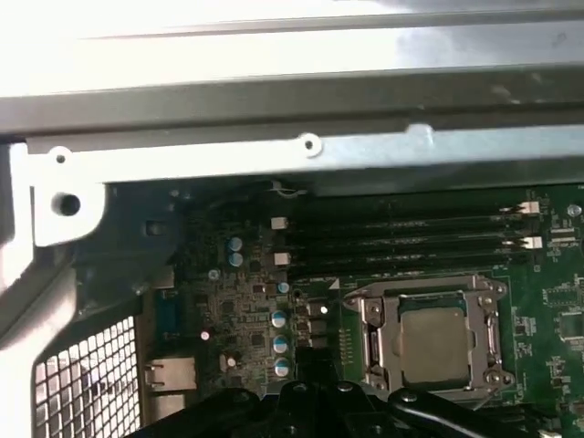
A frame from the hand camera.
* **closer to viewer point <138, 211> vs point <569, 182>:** point <138, 211>
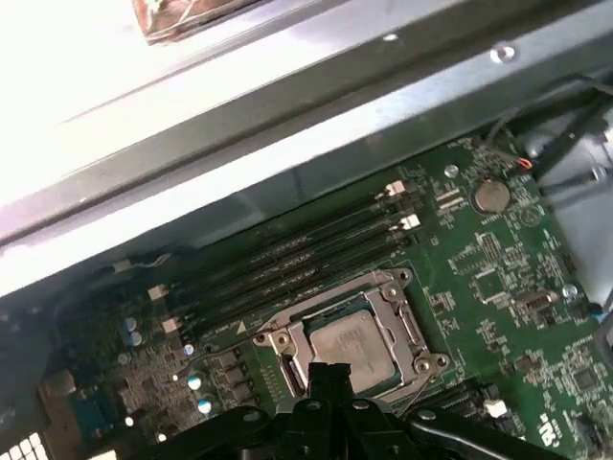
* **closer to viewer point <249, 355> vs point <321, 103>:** point <321, 103>
